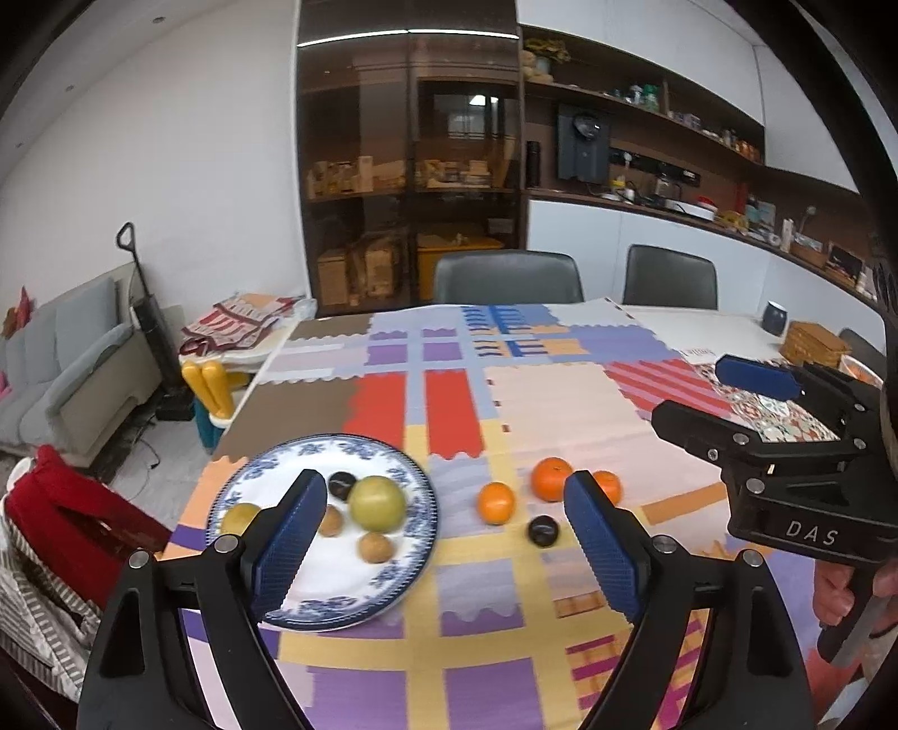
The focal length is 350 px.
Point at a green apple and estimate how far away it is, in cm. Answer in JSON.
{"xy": [375, 497], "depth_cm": 25.7}
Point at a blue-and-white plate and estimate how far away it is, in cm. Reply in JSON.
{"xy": [335, 591], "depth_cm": 21.6}
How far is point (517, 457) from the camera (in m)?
0.348
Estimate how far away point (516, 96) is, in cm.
94.3
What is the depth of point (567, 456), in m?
0.347
